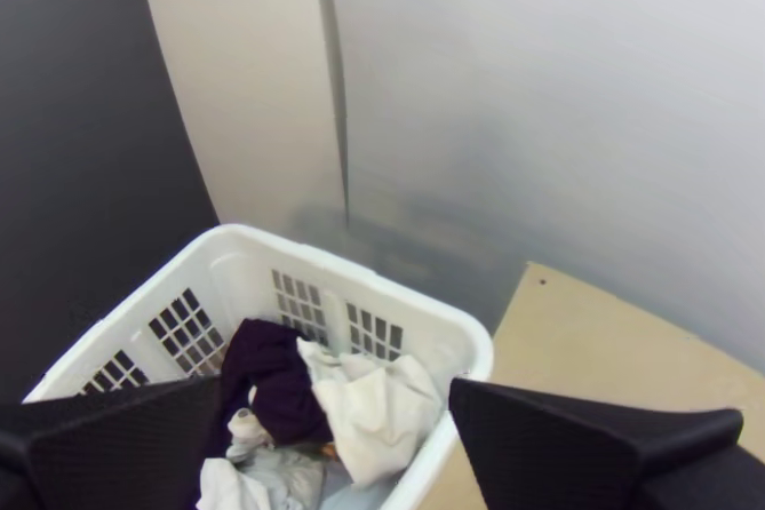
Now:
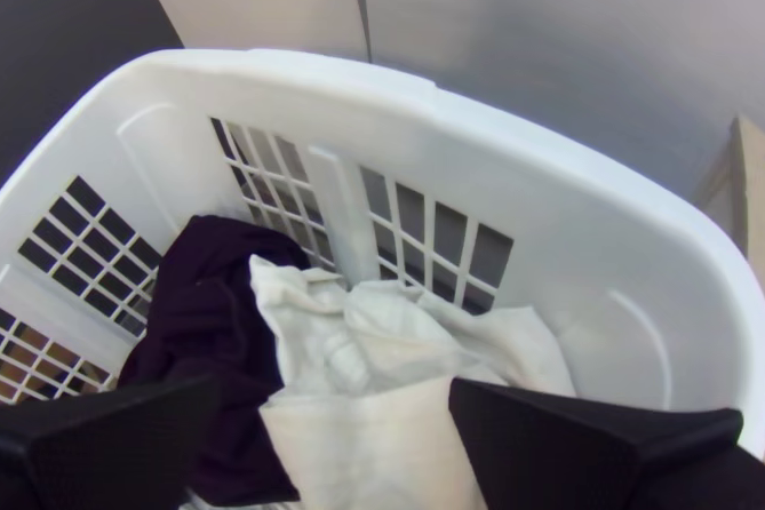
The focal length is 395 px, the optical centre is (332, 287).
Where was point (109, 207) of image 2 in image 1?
[201, 308]
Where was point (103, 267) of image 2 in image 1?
[191, 341]
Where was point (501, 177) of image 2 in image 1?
[398, 309]
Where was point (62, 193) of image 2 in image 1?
[179, 296]
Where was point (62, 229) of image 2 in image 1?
[175, 316]
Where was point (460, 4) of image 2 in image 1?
[405, 193]
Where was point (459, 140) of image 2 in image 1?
[383, 295]
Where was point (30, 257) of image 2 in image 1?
[153, 329]
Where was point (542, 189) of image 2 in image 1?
[412, 313]
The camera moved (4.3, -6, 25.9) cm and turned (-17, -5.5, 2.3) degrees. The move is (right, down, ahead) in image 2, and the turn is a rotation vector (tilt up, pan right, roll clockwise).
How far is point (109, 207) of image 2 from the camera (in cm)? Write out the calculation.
Same point in image 1: (201, 308)
Lens distortion: too large to triangulate
Depth by eye ~ 26.6 cm
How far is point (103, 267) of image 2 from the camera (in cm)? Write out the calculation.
Same point in image 1: (191, 341)
Lens distortion: too large to triangulate
Depth by eye ~ 27.8 cm
